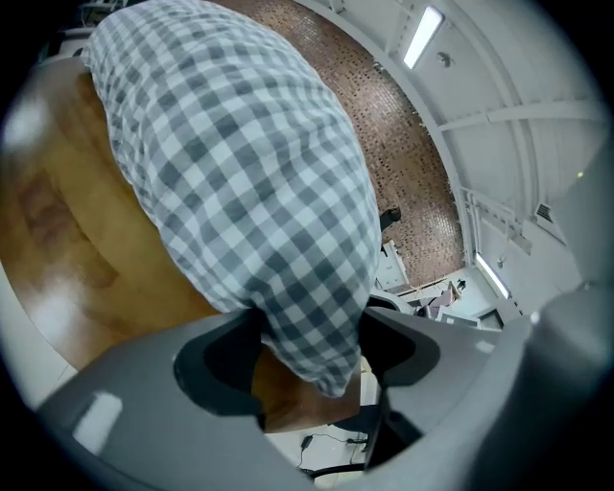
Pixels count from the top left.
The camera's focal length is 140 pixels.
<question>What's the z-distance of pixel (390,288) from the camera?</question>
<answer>334.8 cm from the camera.</answer>
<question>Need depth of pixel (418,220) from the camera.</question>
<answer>Maybe 280.4 cm.</answer>
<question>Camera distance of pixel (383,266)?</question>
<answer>Somewhere near 311.1 cm.</answer>
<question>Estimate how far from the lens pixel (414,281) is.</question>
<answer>360.5 cm.</answer>
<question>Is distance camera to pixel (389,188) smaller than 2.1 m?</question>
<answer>no</answer>
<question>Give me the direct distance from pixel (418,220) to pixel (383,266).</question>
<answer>133.0 cm</answer>
